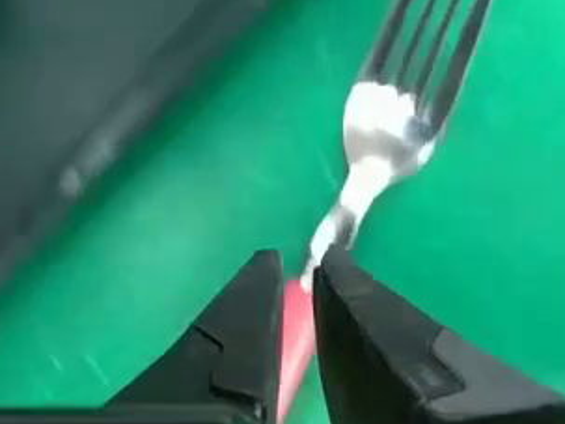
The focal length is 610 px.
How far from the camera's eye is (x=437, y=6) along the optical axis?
0.553ft

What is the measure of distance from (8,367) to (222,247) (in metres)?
0.079

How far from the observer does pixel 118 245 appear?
0.183 meters

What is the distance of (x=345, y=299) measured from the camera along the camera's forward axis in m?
0.084

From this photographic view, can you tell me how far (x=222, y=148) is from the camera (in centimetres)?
17.8

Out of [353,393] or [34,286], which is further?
[34,286]

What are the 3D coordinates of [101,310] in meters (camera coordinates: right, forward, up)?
(-0.055, 0.183, -0.030)

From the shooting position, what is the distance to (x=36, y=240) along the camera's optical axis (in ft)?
0.617

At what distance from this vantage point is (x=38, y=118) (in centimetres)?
19.0

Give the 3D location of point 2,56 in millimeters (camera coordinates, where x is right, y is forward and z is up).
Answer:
(-93, 194, 51)

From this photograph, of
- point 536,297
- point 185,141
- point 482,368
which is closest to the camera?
point 482,368

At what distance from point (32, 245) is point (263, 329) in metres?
0.137

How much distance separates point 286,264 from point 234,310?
0.093 m

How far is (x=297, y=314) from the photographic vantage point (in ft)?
0.537

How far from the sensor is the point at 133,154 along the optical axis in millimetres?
184

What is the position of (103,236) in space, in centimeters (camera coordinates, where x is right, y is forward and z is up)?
(-5.5, 18.4, -0.7)

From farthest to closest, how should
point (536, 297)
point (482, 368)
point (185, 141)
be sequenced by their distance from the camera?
point (185, 141) → point (536, 297) → point (482, 368)

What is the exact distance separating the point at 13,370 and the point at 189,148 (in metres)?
0.088

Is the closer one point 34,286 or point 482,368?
point 482,368

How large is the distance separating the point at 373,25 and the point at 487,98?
0.037 metres

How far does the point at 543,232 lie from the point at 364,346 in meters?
0.104

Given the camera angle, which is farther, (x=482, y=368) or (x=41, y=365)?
(x=41, y=365)

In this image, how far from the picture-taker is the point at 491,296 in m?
0.162
